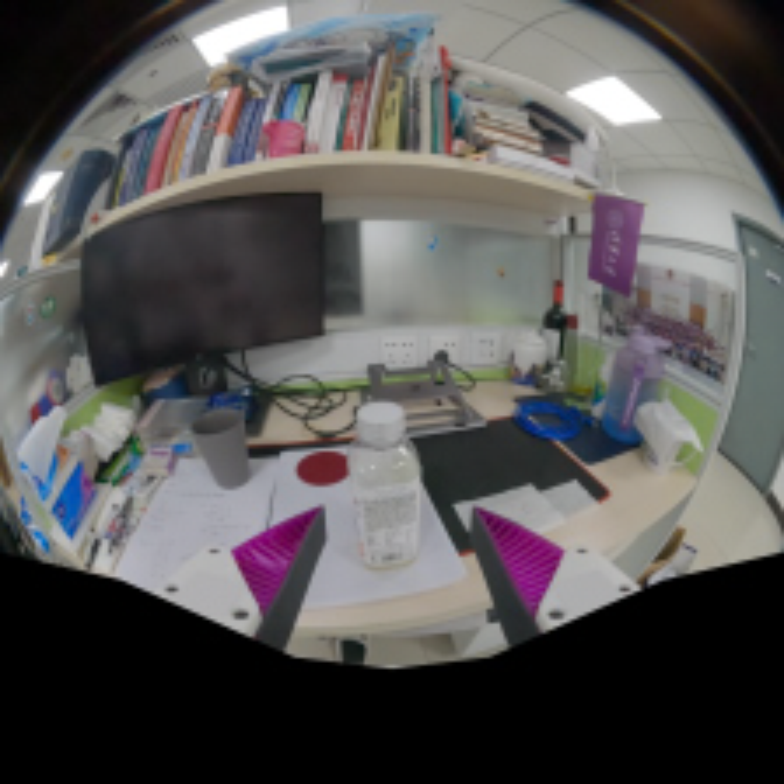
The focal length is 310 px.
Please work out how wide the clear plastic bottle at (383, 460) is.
Somewhere near 5.1 centimeters.

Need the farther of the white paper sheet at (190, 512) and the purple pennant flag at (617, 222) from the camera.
The purple pennant flag lies farther out.

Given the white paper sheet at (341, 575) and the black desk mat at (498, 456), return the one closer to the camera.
The nearer one is the white paper sheet.

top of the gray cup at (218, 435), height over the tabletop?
Its top is 11.2 centimeters up.

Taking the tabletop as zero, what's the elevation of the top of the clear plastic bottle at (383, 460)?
It reaches 18.6 centimeters.

